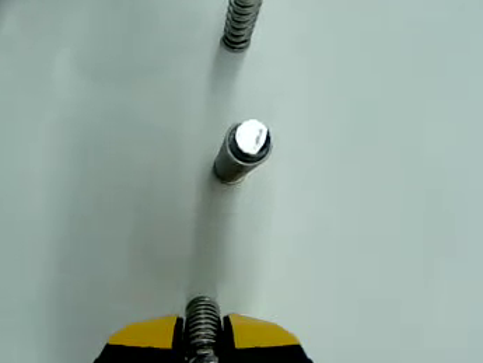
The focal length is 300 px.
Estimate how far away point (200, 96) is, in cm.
15.4
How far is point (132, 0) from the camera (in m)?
0.161
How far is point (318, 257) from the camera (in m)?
0.145
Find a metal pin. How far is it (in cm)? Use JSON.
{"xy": [244, 150], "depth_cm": 9.1}
